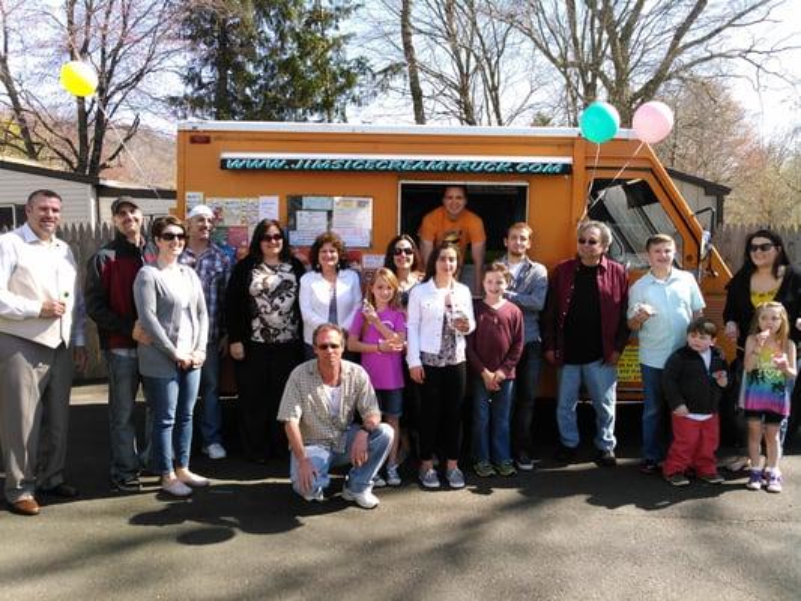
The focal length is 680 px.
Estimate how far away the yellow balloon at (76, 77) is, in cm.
531.2
